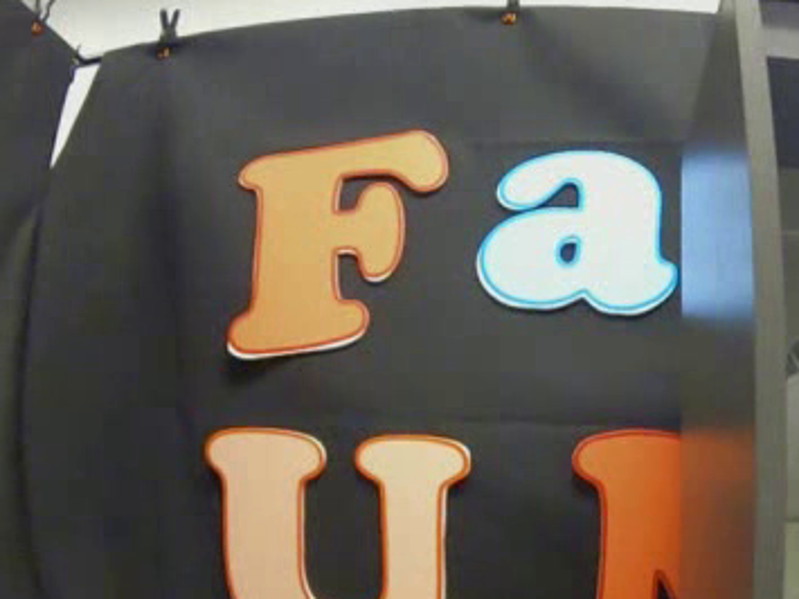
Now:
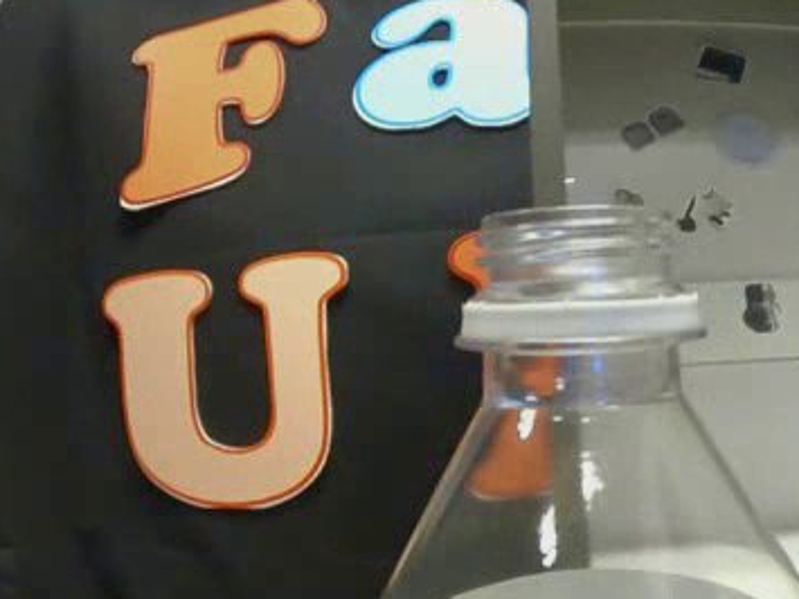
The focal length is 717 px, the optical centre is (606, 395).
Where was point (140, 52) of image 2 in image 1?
[248, 173]
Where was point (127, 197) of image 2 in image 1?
[236, 343]
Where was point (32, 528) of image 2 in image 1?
out of view
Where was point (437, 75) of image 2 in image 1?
[565, 249]
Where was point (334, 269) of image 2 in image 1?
[455, 457]
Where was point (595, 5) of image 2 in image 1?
hidden
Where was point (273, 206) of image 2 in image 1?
[391, 375]
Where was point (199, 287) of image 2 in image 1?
[312, 452]
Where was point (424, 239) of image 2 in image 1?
[548, 434]
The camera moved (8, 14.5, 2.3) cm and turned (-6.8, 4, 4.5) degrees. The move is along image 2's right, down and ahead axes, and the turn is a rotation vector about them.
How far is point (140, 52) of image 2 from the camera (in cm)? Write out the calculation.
Same point in image 1: (248, 173)
Lens distortion: too large to triangulate
Estimated depth ≈ 71.0 cm
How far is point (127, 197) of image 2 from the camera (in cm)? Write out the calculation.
Same point in image 1: (236, 343)
Lens distortion: too large to triangulate
Estimated depth ≈ 69.7 cm
